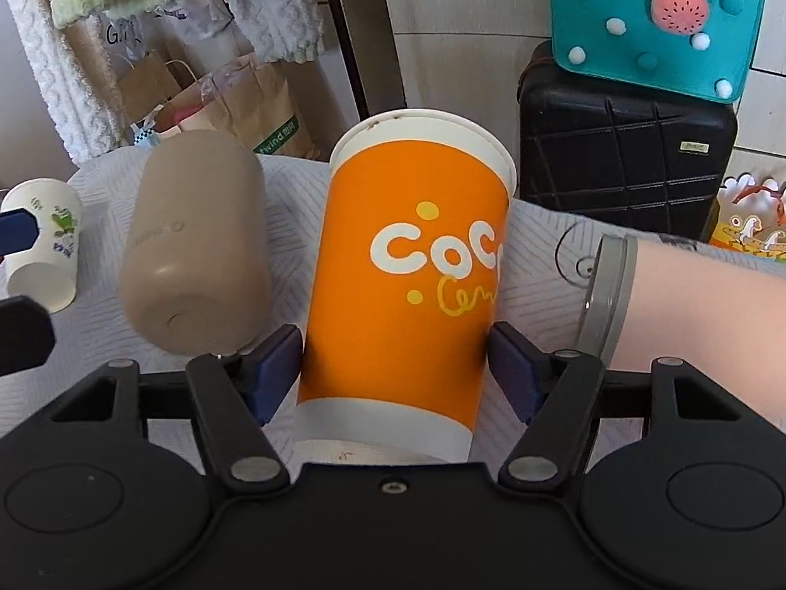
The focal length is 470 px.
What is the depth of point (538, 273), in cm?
23.0
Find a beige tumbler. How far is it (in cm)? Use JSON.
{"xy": [196, 282], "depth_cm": 18.2}
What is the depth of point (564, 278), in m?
0.225
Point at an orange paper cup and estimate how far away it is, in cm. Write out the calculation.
Position in the image: (419, 193)
Edge pixels: (315, 277), (494, 303)
Size in pixels = √((494 - 315)² + (303 - 277)²) = 181 px
True size ≈ 6.1 cm
Depth = focal length × true size / size in pixels = 470 × 6.1 / 181 = 15.8 cm
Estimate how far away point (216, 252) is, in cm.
18.8
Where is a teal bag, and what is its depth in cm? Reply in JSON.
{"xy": [657, 11], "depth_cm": 46.2}
